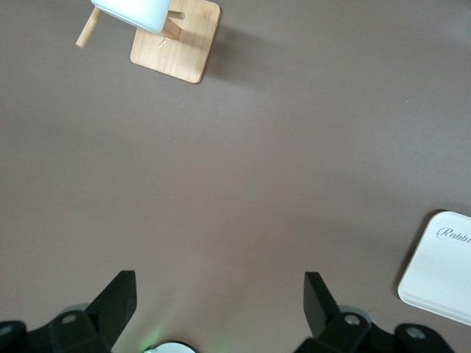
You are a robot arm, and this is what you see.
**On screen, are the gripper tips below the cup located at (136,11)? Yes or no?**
Yes.

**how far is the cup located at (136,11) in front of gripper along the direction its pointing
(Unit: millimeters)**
About 182mm.

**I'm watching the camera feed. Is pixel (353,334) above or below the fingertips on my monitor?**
Below.

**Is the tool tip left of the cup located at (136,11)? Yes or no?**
No.

